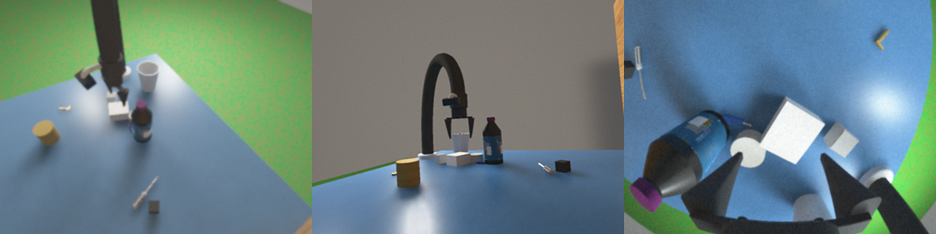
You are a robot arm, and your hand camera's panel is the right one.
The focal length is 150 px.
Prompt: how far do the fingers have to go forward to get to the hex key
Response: 9.2 centimeters forward.

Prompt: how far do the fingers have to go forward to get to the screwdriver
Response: 8.0 centimeters forward.

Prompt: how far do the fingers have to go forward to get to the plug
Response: 8.3 centimeters forward.

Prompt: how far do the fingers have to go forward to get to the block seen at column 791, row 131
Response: 5.8 centimeters forward.

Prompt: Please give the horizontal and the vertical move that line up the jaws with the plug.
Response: Move 6.9 centimeters left and 0.7 centimeters up.

